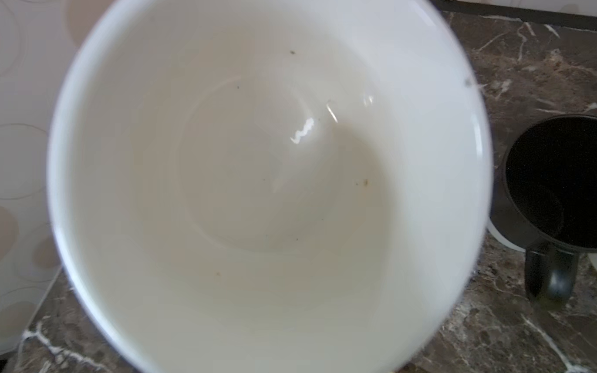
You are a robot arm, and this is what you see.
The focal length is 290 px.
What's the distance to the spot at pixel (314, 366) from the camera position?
About 6.3 cm.
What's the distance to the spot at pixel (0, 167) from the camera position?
About 39.3 cm.
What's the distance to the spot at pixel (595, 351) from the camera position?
About 24.6 cm.
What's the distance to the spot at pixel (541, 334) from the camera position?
About 25.9 cm.
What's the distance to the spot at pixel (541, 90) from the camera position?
About 31.0 cm.
